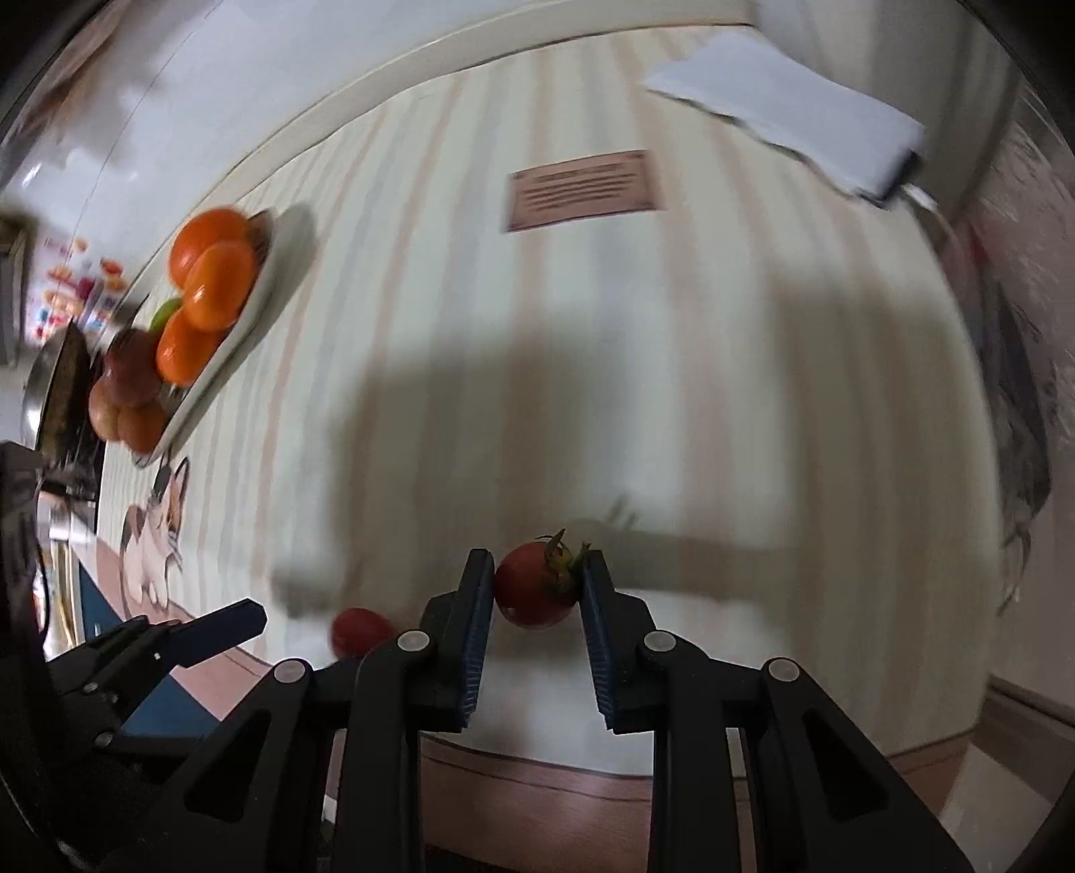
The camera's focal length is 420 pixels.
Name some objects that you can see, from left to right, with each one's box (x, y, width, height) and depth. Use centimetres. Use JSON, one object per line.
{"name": "white plate", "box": [132, 210, 150, 259], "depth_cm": 24.5}
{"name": "orange fruit", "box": [183, 240, 74, 92], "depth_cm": 19.6}

